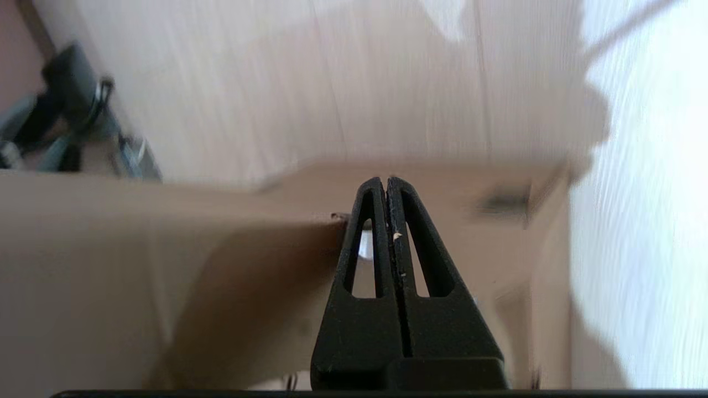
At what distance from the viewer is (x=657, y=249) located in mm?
298

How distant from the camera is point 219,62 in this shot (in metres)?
0.565

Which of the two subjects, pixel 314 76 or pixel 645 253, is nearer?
pixel 645 253

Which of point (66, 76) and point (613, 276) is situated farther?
point (66, 76)

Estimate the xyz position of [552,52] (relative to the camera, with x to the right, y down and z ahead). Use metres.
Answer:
(0.160, -0.124, 0.286)

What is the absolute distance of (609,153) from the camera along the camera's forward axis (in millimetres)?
292

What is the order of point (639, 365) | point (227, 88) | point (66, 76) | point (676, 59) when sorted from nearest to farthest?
point (676, 59) → point (639, 365) → point (227, 88) → point (66, 76)

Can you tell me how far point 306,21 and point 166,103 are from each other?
0.467 metres

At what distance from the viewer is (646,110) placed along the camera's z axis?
26.4 centimetres

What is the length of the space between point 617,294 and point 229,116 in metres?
0.599

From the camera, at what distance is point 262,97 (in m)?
0.536

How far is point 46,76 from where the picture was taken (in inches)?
39.24

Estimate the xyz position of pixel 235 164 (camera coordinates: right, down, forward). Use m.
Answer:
(-0.234, -0.074, 0.671)

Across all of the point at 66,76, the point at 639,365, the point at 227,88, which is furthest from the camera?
the point at 66,76

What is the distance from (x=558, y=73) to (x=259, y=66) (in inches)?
15.41

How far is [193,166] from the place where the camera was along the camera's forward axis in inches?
30.95

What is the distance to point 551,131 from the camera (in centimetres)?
31.3

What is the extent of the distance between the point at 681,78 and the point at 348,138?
1.064ft

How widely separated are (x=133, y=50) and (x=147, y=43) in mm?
81

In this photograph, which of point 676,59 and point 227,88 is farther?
point 227,88

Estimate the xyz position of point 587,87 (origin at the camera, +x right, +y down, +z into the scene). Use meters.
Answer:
(0.186, -0.094, 0.281)

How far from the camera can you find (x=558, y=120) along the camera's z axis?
305 millimetres

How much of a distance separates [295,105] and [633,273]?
1.429 ft
